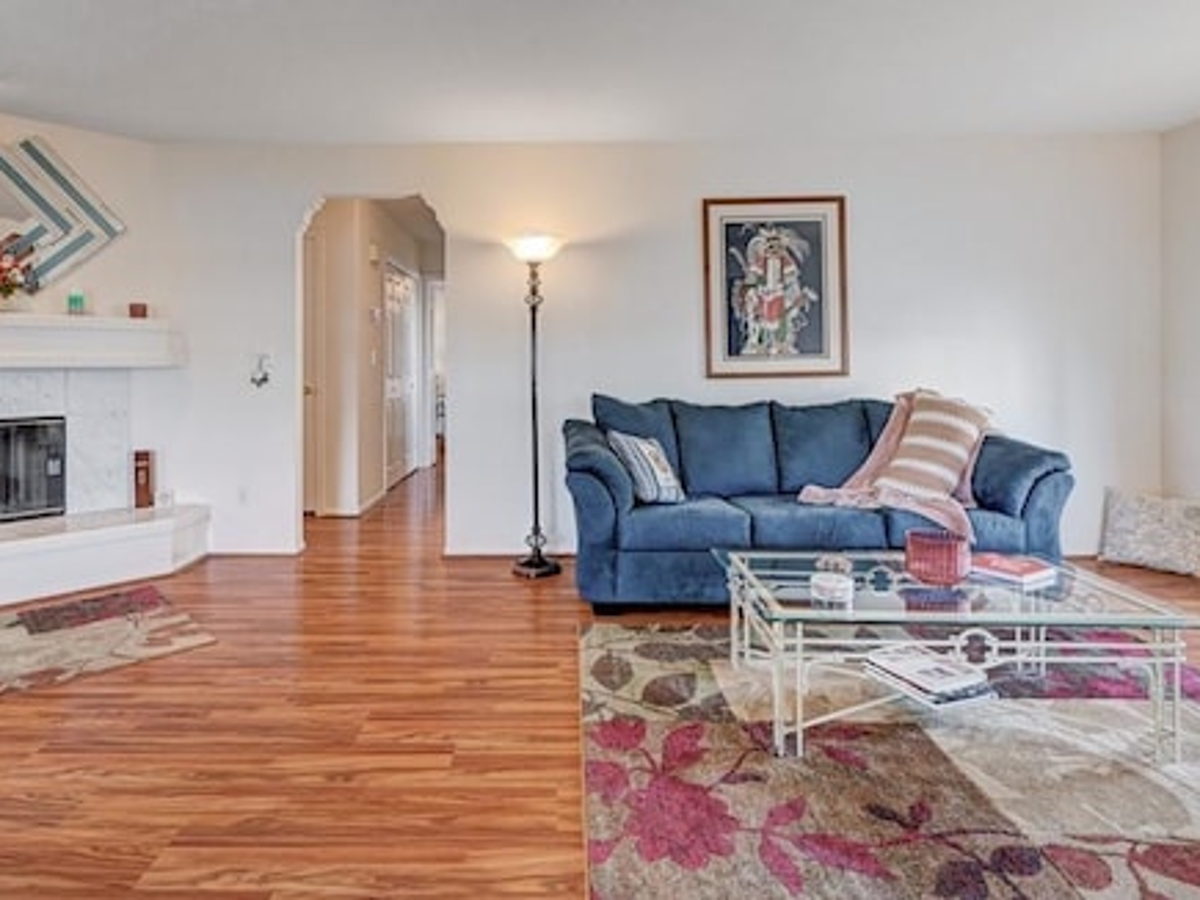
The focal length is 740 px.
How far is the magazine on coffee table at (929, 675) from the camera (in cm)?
230.1
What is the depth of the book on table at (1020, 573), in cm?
248.0
